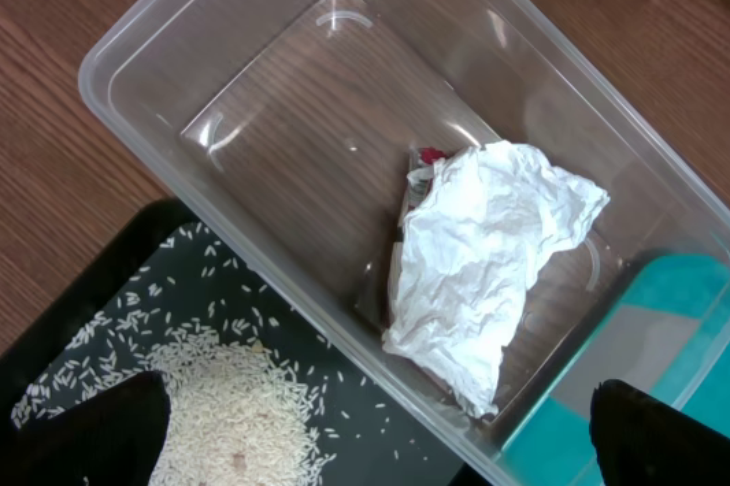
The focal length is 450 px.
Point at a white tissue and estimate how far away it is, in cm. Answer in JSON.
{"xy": [510, 210], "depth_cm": 27.6}
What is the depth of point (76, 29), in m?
0.285
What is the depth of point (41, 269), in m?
0.274
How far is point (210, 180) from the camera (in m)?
0.285
